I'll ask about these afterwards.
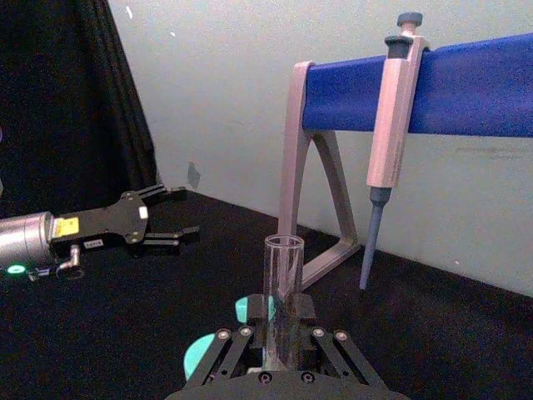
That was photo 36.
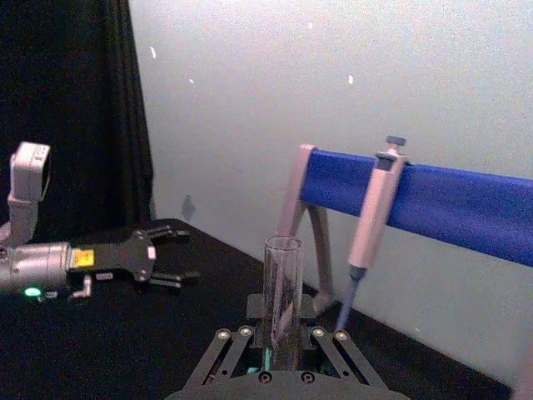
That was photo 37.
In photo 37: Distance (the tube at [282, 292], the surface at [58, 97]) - 97 cm.
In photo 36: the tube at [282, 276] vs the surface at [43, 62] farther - The surface at [43, 62].
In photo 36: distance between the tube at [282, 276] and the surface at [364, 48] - 38 cm.
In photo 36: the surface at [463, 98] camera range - 25 cm.
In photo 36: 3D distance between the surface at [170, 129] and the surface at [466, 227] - 71 cm.
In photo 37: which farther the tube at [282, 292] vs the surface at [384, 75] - The surface at [384, 75].
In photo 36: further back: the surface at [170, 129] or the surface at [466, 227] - The surface at [170, 129].
